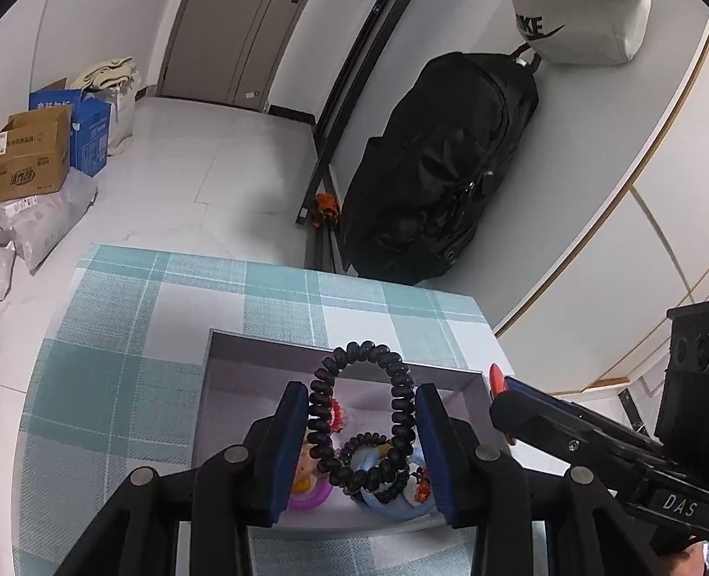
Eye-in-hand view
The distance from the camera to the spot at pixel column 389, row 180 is 19.6in.
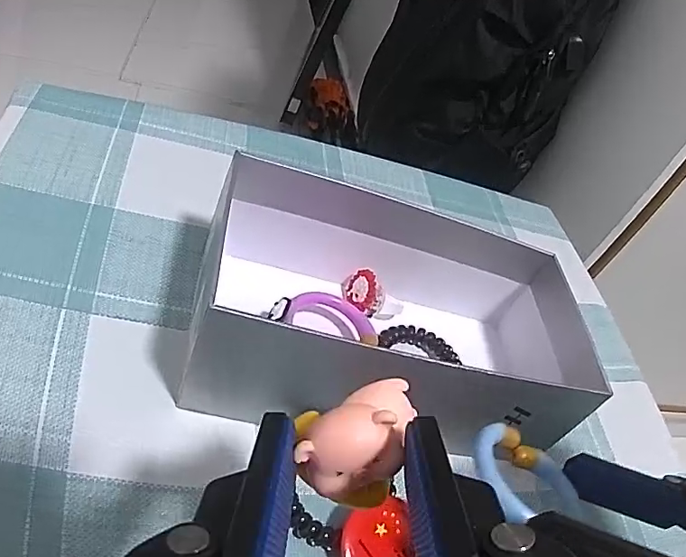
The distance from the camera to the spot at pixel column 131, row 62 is 46.5in.
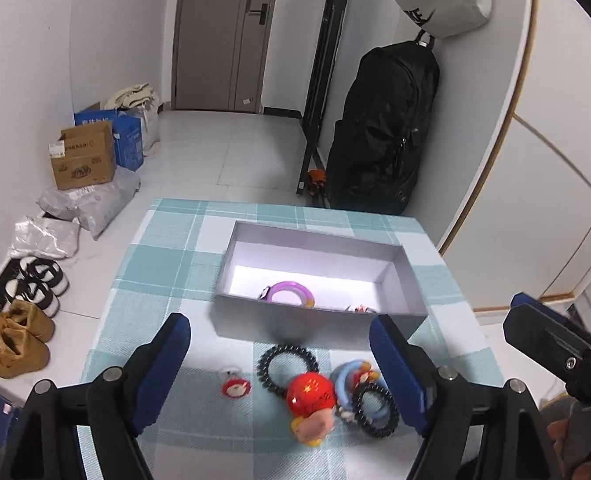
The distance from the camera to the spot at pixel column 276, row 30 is 71.1in.
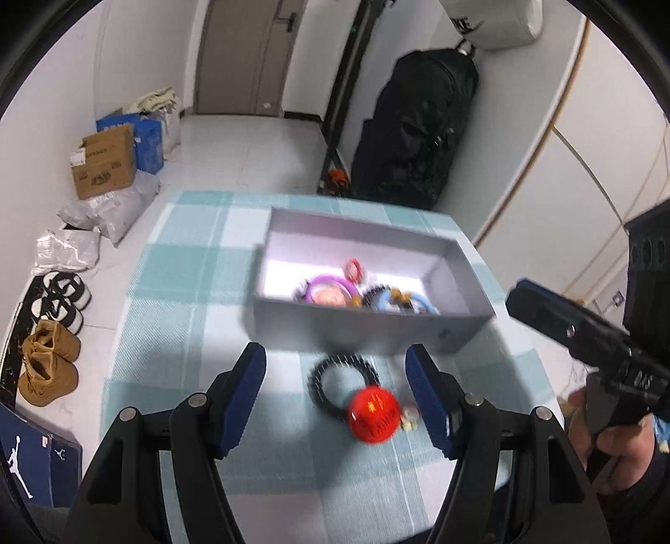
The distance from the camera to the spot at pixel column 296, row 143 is 63.0in.
